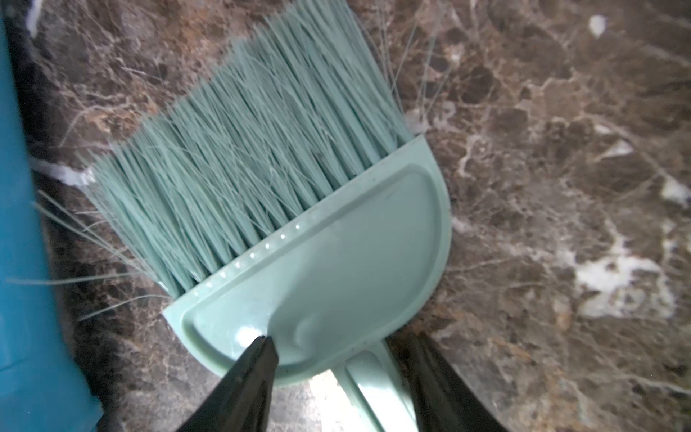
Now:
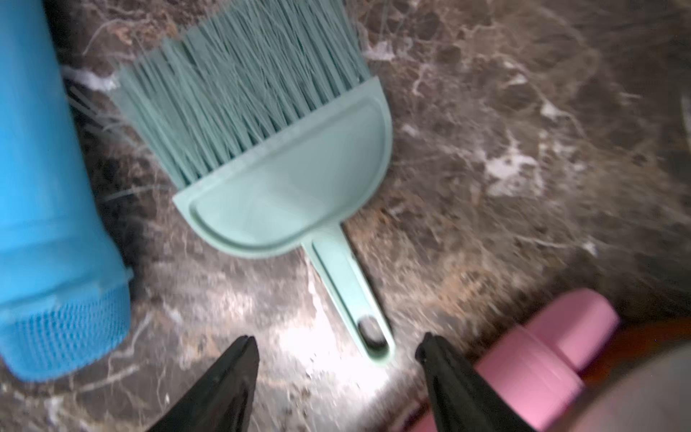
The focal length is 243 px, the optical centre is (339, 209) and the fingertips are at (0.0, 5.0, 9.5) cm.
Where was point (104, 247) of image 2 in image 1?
[70, 384]
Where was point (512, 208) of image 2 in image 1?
[624, 335]
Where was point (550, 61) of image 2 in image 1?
[669, 120]
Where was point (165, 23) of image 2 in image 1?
[146, 106]
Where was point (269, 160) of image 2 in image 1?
[280, 258]
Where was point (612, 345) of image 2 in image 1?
out of view
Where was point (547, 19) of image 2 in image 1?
[659, 62]
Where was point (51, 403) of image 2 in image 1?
out of view
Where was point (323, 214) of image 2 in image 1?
[358, 327]
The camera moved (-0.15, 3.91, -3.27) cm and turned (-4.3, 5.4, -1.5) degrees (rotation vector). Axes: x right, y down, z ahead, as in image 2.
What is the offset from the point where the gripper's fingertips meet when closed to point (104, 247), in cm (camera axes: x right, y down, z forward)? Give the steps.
Match in image 1: (70, 384)
Lens distortion: small
With the camera's turn undone = (70, 384) rotated by (4.3, -5.4, 1.5) degrees = (25, 368)
Disparity in y = 368 - 247 = 121 px
Pixels from centre = 368 - 209 = 159 px
Depth = (focal length * move down - pixels from centre * move ahead) / disparity = (243 * 3.91 - 159 * (-3.27)) / 121 = (950.13 - (-519.93)) / 121 = 1470.06 / 121 = 12.1 cm
Right of the camera = (x - centre x) * depth / focal length = (104 - 339) * 12.1 / 243 = -11.7 cm
Down from the camera = (y - centre y) * depth / focal length = (247 - 209) * 12.1 / 243 = 1.9 cm
Offset = (right, down, depth) - fingertips = (-11.7, 1.9, 12.1) - (0.0, 5.0, 9.5) = (-11.7, -3.1, 2.6) cm
Between the fingers? no
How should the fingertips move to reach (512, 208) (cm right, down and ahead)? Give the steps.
Match in image 1: (624, 335)
Lens distortion: small
With the camera's turn undone = (624, 335) rotated by (4.3, -5.4, 1.5) degrees = (564, 308)
Disparity in y = 308 - 208 = 100 px
Pixels from centre = 308 - 209 = 99 px
Depth = (focal length * move down - pixels from centre * move ahead) / disparity = (243 * 3.91 - 99 * (-3.27)) / 100 = (950.13 - (-323.73)) / 100 = 1273.86 / 100 = 12.7 cm
Right of the camera = (x - centre x) * depth / focal length = (512 - 339) * 12.7 / 243 = 9.0 cm
Down from the camera = (y - centre y) * depth / focal length = (208 - 209) * 12.7 / 243 = -0.1 cm
Offset = (right, down, depth) - fingertips = (9.0, -0.1, 12.7) - (0.0, 5.0, 9.5) = (9.0, -5.1, 3.2) cm
Between the fingers? no
